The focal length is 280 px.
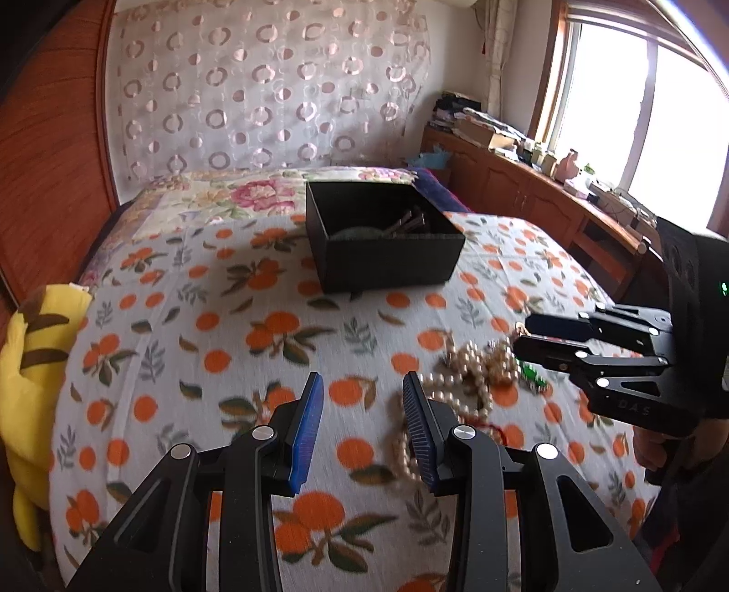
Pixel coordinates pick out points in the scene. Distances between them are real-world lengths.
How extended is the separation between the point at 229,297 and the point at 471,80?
8.457ft

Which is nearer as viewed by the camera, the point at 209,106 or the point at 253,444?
the point at 253,444

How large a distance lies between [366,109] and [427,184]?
99.7 cm

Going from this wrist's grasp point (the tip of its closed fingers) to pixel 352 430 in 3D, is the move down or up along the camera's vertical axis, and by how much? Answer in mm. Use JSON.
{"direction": "down", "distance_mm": 39}

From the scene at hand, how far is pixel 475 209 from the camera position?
1682mm

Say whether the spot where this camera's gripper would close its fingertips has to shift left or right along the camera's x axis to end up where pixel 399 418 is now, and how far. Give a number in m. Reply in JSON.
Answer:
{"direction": "right", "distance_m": 0.023}

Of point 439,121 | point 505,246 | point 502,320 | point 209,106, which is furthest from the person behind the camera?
point 439,121

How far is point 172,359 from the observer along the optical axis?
0.562ft

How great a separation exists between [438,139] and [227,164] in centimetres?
159.5

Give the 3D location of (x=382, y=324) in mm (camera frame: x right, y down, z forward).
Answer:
(15, 11, 226)

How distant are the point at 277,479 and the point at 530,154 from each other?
2093 mm

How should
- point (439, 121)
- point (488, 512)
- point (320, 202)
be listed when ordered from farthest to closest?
point (439, 121) > point (320, 202) > point (488, 512)

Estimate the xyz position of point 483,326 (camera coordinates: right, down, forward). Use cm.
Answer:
(10.8, 1.5, 23.9)

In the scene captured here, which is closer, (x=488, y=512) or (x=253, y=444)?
(x=488, y=512)

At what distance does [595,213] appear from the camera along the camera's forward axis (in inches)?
36.67

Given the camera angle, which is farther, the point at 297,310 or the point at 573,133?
the point at 573,133

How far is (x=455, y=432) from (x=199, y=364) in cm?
17.6

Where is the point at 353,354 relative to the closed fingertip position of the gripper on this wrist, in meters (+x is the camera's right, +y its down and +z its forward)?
(-0.007, -0.003, 0.070)

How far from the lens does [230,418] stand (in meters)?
0.151

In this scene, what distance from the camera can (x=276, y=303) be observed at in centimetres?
22.6

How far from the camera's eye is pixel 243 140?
5.193 ft

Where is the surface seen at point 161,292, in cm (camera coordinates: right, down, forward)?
(-19.2, -1.7, 21.6)

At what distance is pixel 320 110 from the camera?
1.618 m

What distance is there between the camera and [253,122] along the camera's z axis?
4.972 feet

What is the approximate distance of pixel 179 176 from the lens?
101.9 centimetres

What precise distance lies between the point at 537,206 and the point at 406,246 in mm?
1433

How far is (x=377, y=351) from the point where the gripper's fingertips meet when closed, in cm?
7.6
